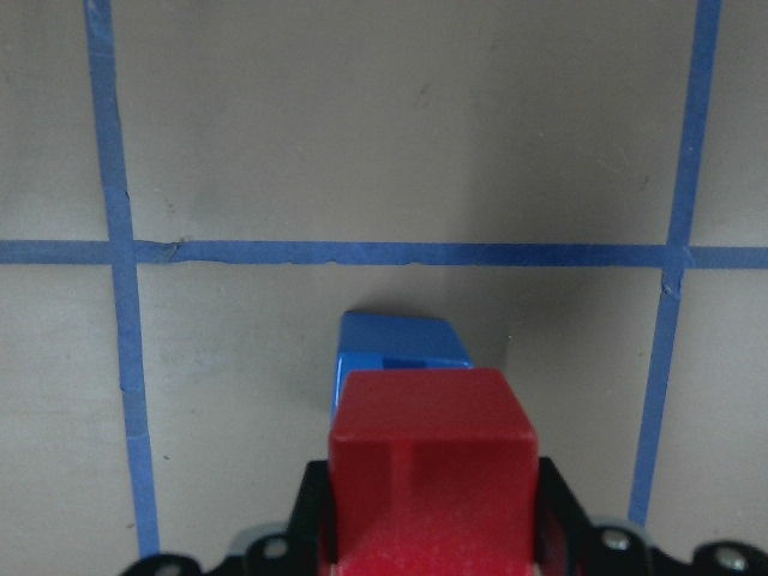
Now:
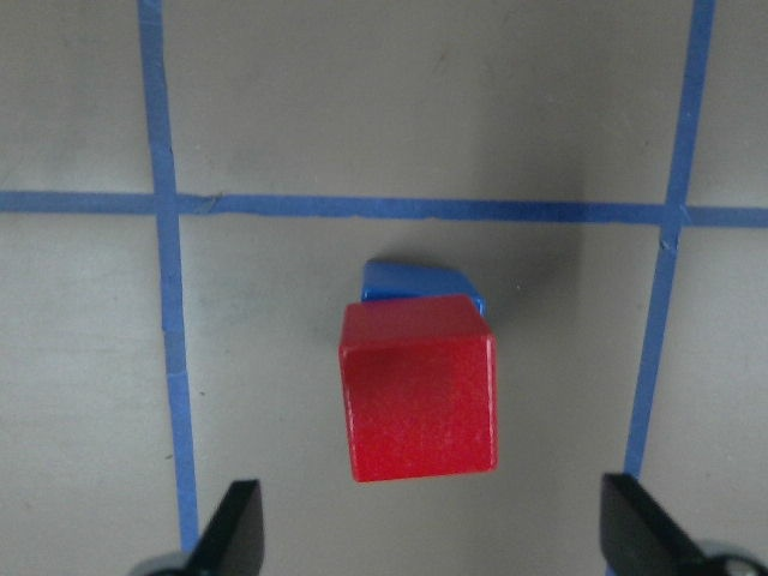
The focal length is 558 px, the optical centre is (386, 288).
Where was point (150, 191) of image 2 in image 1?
[104, 238]
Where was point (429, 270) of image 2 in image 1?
[412, 321]
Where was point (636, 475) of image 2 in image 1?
[640, 534]
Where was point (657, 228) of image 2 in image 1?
[658, 271]
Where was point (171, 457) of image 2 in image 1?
[132, 526]
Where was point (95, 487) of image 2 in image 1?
[49, 560]
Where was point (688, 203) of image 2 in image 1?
[691, 243]
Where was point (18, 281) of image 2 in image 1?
out of view
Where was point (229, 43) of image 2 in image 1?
[189, 77]
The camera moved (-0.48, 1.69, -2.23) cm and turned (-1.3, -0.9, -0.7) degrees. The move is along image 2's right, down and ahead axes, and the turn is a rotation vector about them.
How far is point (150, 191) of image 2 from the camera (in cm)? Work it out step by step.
Same point in image 1: (104, 238)
Lens distortion: small
Without the rotation = (104, 238) rotated by (1.3, 0.9, 0.7) degrees = (115, 222)
Disparity in x = 115 - 150 = -35 px
Pixels from centre = 115 - 386 = -271 px
Depth = (focal length * move right - pixels from centre * move ahead) / disparity = (558 * (-0.48) - (-271) * (-2.23)) / (-35) = (-267.84 - 604.33) / (-35) = -872.17 / (-35) = 24.9 cm
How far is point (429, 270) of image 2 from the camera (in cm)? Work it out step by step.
Same point in image 1: (412, 321)
Lens distortion: small
Without the rotation = (412, 321) rotated by (1.3, 0.9, 0.7) degrees = (420, 309)
Disparity in y = 309 - 270 = 39 px
Pixels from centre = 309 - 288 = 21 px
Depth = (focal length * move down - pixels from centre * move ahead) / disparity = (558 * 1.69 - 21 * (-2.23)) / 39 = (943.02 - (-46.83)) / 39 = 989.85 / 39 = 25.4 cm
